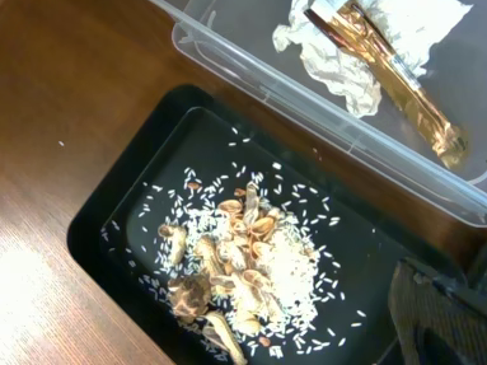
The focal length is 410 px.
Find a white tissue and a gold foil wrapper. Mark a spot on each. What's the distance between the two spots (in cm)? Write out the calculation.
White tissue: pixel (415, 14), depth ~ 32.1 cm
Gold foil wrapper: pixel (350, 28), depth ~ 32.3 cm
Offset across the image ~ 5.2 cm
Depth offset = 32.3 - 32.1 = 0.2 cm
Straight-line distance = sqrt(offset across the image**2 + depth offset**2) = sqrt(5.2**2 + 0.2**2) = 5.2 cm
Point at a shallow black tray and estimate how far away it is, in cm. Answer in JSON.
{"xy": [186, 134], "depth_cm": 39.8}
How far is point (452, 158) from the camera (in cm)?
30.1
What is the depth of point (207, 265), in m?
0.35
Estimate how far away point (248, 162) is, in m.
0.37
